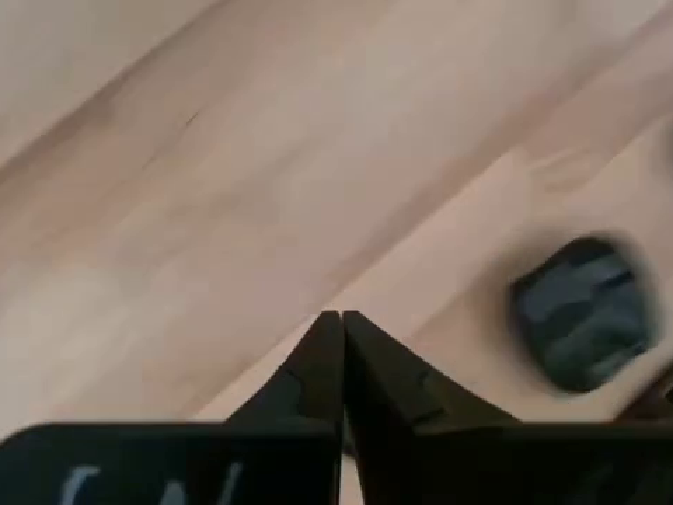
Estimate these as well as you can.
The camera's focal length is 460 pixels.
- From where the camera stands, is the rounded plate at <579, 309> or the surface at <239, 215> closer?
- the surface at <239, 215>
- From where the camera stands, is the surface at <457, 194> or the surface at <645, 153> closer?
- the surface at <457, 194>
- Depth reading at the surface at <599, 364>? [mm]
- 259 mm
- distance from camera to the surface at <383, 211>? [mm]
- 228 mm
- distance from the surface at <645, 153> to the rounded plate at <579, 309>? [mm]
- 106 mm
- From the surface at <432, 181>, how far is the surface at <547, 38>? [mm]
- 96 mm
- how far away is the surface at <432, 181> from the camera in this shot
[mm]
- 234 mm
